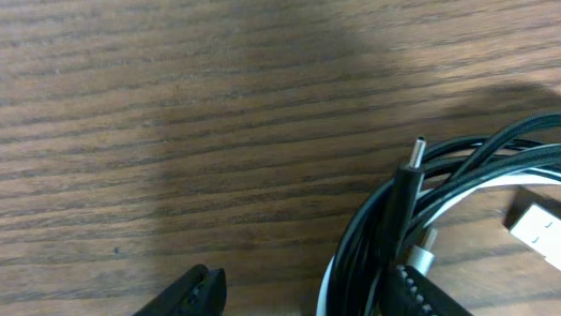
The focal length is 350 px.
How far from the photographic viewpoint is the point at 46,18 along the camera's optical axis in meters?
0.12

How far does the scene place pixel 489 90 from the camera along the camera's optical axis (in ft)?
0.36

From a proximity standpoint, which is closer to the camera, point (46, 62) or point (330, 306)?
point (330, 306)

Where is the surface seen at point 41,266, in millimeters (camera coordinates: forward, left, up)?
(113, 75, -34)

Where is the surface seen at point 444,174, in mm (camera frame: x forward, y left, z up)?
(103, -50, -5)

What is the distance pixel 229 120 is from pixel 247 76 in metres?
0.01

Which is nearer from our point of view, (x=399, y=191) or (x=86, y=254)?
(x=399, y=191)

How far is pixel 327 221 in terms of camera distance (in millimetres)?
109

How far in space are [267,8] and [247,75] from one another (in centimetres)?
2.3

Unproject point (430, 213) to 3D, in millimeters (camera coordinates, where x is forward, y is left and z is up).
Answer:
(96, -43, -16)

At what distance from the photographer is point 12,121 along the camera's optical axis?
11.6 cm

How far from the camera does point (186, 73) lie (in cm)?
11.4

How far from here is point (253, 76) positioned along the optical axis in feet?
0.37

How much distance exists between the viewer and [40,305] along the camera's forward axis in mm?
112

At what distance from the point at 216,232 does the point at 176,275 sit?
0.060 feet

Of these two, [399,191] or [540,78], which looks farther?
[540,78]

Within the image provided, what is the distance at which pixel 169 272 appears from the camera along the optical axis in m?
0.11

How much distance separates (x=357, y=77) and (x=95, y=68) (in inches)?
3.32

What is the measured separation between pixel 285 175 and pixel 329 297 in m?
0.04

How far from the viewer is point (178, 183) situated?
0.369 feet
